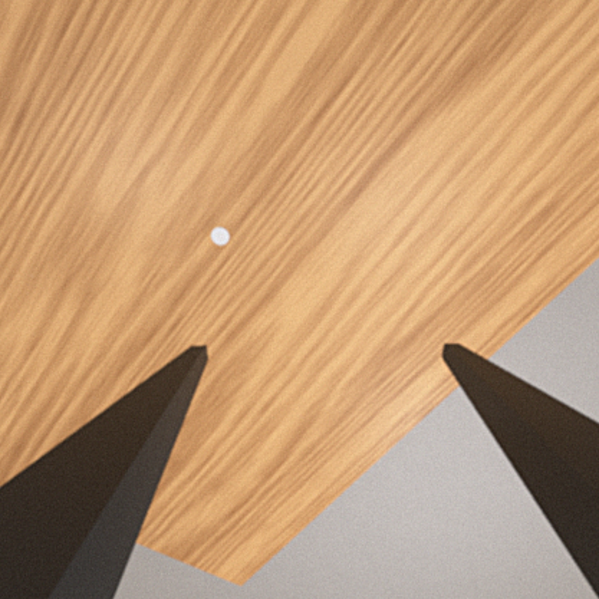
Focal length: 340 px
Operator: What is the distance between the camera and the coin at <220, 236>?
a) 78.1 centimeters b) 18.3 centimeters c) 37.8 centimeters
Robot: c
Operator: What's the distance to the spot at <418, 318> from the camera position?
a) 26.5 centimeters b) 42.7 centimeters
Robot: b
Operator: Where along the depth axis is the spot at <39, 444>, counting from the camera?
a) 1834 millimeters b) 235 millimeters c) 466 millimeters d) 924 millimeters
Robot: c
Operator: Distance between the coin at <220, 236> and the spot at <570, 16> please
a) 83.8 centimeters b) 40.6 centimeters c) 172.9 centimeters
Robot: b
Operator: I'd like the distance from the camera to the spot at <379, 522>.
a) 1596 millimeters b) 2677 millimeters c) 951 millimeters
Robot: a
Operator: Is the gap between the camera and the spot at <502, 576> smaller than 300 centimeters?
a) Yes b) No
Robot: a
